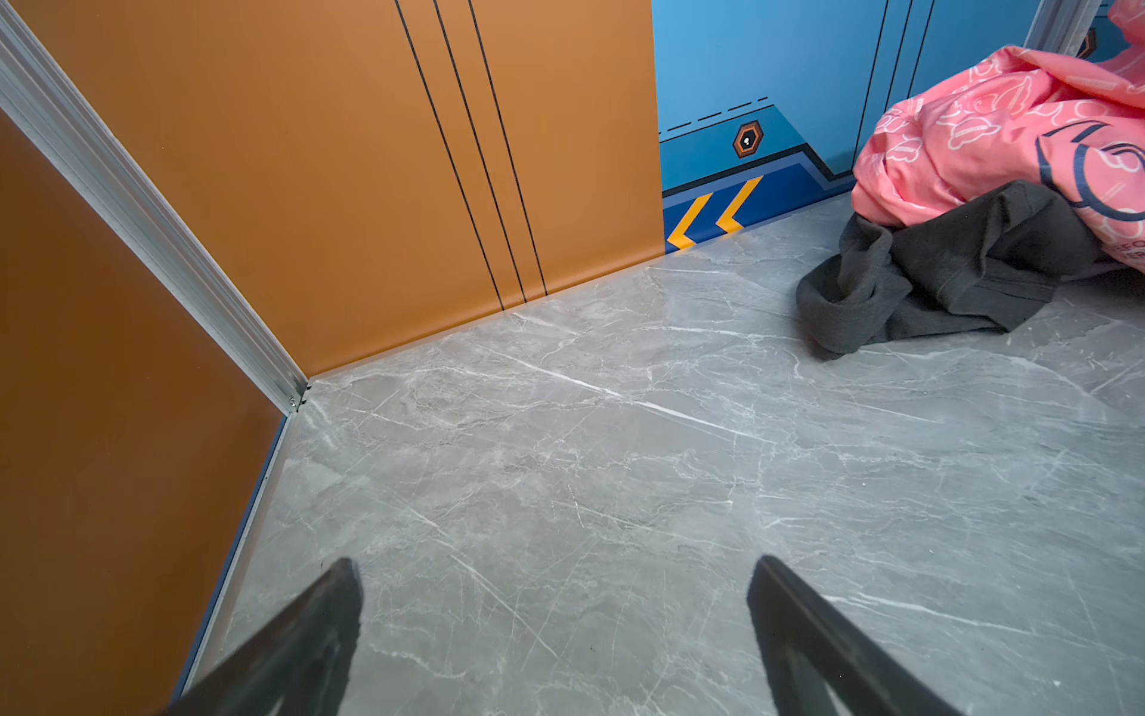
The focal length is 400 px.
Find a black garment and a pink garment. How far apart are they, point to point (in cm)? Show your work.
Black garment: pixel (964, 272), depth: about 34.8 cm
Pink garment: pixel (972, 150), depth: about 34.2 cm
Difference across the image: about 9.6 cm
Depth difference = 34.8 - 34.2 = 0.6 cm
Distance = sqrt(difference across the image^2 + depth difference^2) = sqrt(9.6^2 + 0.6^2) = 9.6 cm
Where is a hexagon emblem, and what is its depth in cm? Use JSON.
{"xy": [749, 135], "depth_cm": 57.6}
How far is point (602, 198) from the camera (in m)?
0.58
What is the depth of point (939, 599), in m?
0.25
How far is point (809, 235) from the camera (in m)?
0.56
